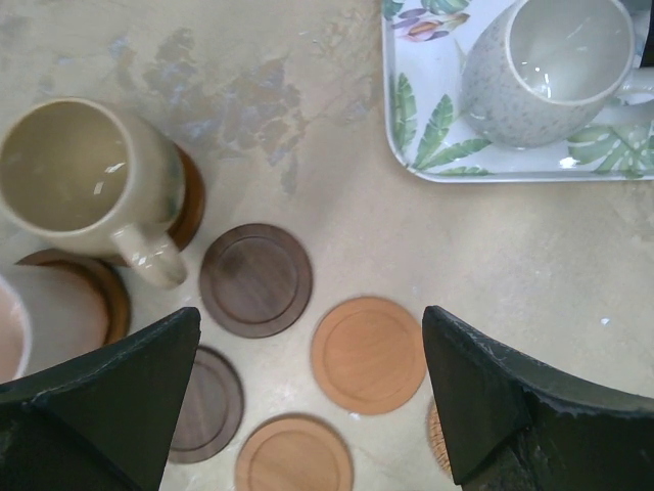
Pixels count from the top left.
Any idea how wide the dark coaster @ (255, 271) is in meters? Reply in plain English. I'd say 0.089m.
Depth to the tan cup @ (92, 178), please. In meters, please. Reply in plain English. The camera is 0.287m from the tan cup @ (92, 178).
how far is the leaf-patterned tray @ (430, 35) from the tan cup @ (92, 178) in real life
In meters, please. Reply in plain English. Straight line: 0.288m.
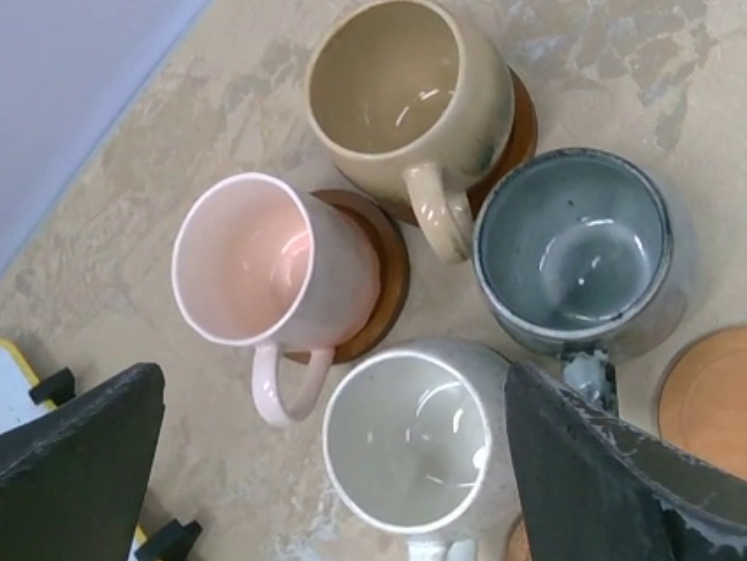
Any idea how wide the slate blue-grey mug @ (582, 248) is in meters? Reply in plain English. I'd say 0.094m.
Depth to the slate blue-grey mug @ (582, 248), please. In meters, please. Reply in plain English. The camera is 0.350m from the slate blue-grey mug @ (582, 248).
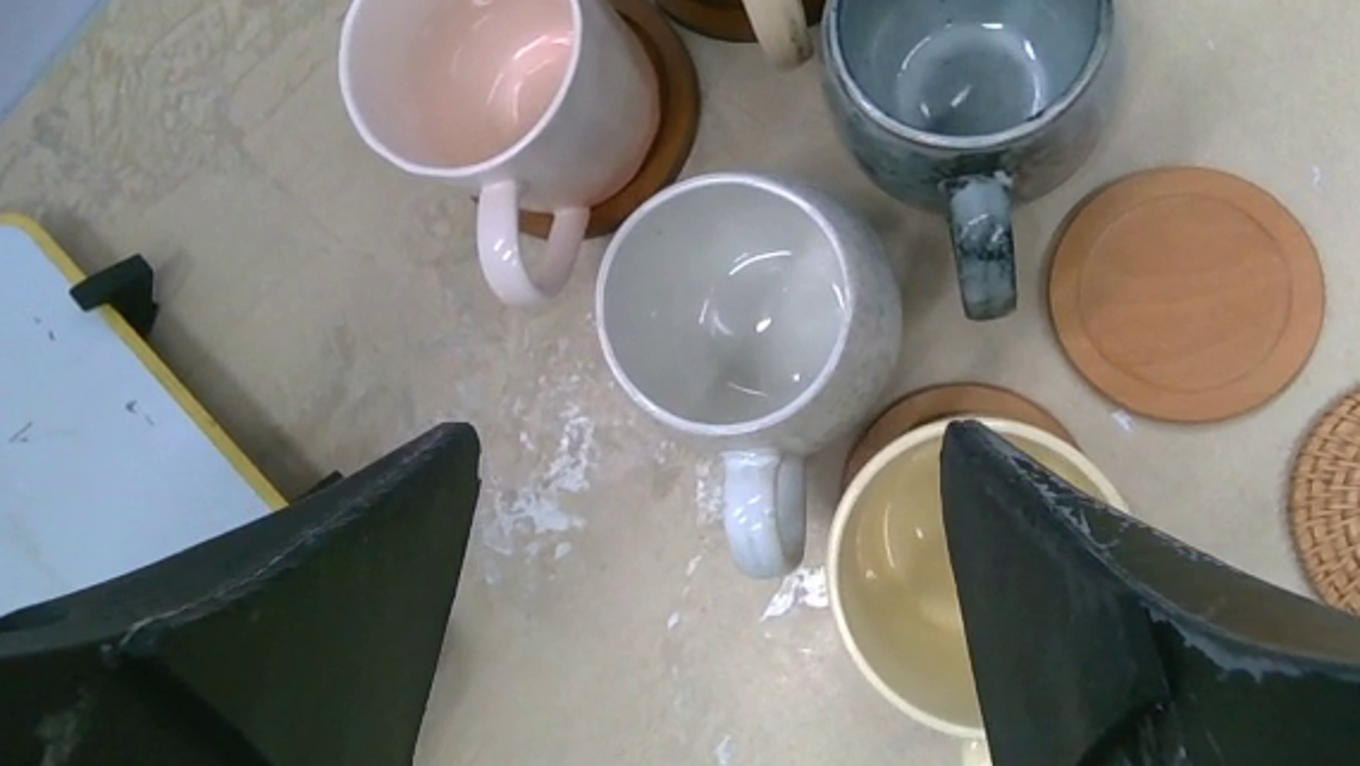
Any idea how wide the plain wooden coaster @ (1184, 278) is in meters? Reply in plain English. I'd say 0.089m.
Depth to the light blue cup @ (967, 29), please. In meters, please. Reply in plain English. The camera is 0.340m from the light blue cup @ (967, 29).
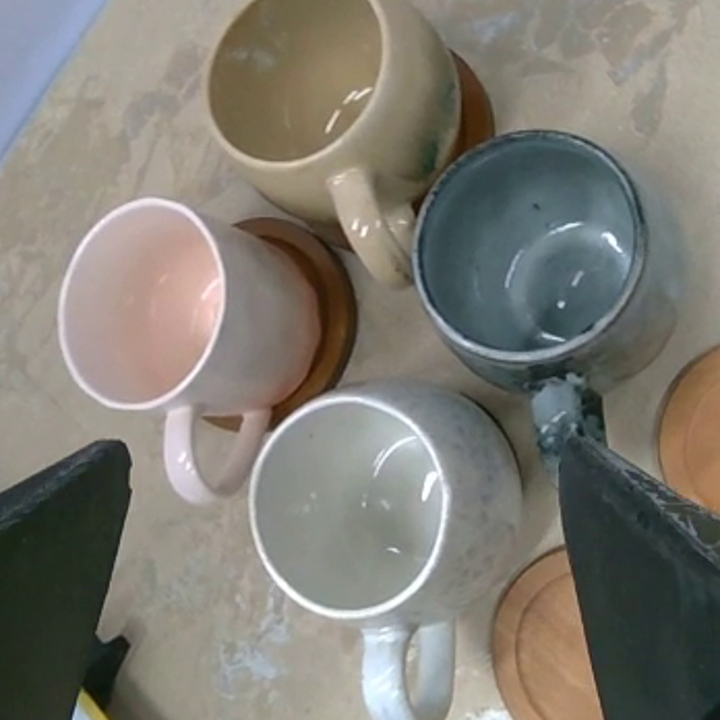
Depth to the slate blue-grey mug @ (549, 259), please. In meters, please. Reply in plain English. The camera is 0.342m from the slate blue-grey mug @ (549, 259).
